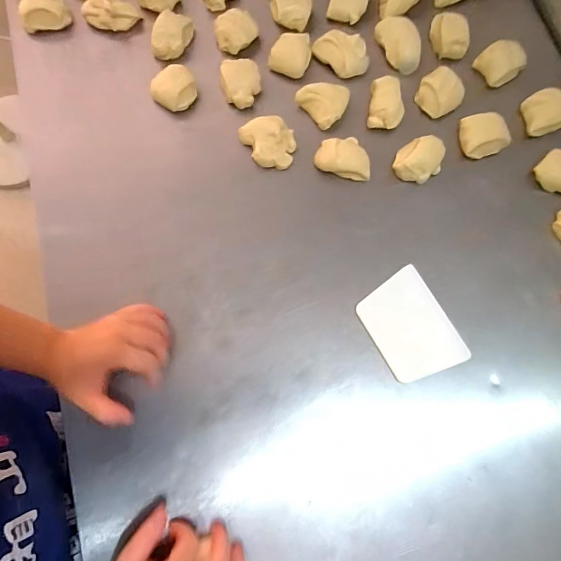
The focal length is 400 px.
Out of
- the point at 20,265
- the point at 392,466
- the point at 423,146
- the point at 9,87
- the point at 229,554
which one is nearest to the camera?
the point at 229,554

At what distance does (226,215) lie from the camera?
549 mm

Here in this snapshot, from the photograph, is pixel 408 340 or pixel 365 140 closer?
pixel 408 340

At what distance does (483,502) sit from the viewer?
464 millimetres

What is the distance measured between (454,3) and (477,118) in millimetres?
215

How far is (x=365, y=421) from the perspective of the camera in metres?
0.471

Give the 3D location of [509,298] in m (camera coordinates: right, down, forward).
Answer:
(0.294, 0.023, 0.512)

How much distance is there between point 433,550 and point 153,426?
34.6 cm

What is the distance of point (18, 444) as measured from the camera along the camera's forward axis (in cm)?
41.7

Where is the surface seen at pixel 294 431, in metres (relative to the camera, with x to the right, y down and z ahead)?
(0.016, 0.177, 0.467)

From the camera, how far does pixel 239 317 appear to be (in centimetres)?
50.2

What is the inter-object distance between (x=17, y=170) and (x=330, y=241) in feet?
4.456

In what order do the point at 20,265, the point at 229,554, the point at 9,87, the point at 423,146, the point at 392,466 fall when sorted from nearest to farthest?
the point at 229,554
the point at 392,466
the point at 423,146
the point at 20,265
the point at 9,87

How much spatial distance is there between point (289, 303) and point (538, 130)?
0.418 m

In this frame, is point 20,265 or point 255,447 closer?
point 255,447

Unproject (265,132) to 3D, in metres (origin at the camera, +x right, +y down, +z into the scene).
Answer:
(-0.020, -0.196, 0.529)

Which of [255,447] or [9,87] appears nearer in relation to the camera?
[255,447]

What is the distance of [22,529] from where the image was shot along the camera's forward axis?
14.56 inches

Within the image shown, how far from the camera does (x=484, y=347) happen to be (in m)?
0.493

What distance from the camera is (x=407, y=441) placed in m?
0.468

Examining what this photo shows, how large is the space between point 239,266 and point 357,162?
207mm

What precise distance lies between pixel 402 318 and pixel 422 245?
0.105 metres

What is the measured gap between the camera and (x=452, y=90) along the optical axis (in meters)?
0.542
